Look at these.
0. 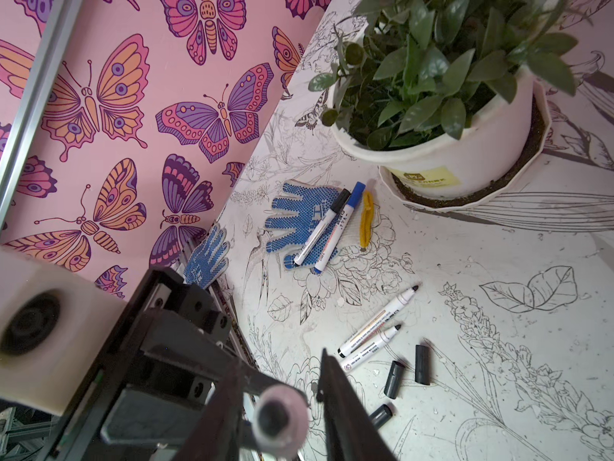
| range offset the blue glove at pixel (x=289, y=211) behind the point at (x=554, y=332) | 0.234 meters |
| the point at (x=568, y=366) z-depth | 0.233 meters |
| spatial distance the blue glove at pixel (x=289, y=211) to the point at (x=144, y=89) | 0.381 meters |
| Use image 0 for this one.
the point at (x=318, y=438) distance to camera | 0.344 meters |
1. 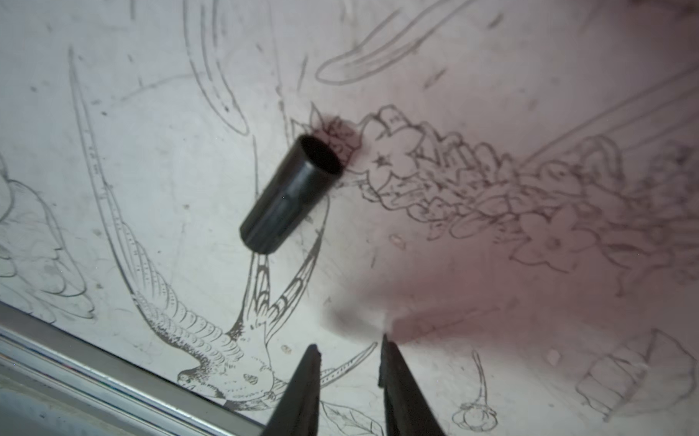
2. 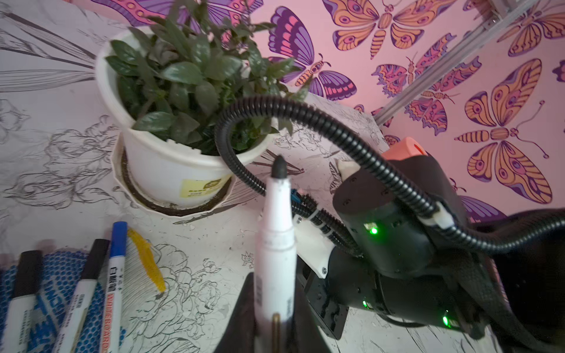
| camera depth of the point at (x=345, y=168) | 0.509 meters |
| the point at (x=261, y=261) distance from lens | 0.063 meters |
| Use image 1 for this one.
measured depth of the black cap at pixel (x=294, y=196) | 0.064 meters |
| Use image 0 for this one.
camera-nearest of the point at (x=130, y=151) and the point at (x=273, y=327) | The point at (x=273, y=327) |
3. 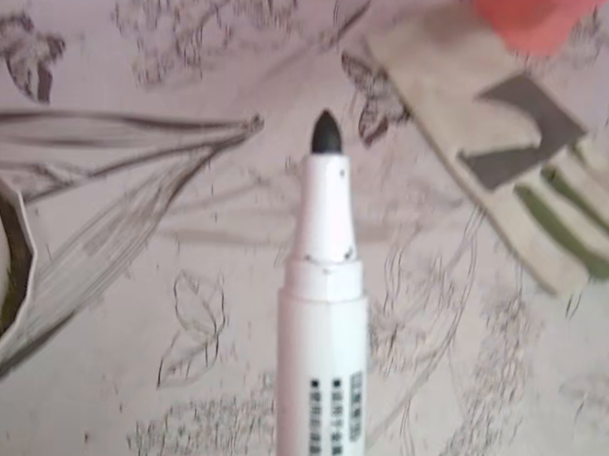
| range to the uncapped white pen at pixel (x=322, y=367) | 0.078 meters |
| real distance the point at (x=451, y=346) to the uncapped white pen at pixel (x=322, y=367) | 0.284 meters |
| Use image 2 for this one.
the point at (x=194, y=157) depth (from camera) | 0.157 meters |
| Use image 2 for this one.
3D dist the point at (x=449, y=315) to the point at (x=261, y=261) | 0.160 meters |
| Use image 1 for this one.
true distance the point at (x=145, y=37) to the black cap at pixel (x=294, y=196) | 0.053 meters |
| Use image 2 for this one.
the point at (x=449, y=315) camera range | 0.137 meters |
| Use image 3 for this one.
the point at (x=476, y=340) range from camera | 0.348 meters |
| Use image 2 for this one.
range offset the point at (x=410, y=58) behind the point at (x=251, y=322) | 0.550 meters |
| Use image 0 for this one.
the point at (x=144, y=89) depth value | 0.491 meters |
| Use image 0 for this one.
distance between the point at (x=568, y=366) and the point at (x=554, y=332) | 0.024 meters |
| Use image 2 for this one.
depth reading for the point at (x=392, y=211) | 0.125 meters |
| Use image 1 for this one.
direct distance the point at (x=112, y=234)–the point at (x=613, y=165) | 0.161 meters |
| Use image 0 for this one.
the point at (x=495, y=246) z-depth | 0.280 meters |
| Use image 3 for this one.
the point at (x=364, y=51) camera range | 0.468 meters |
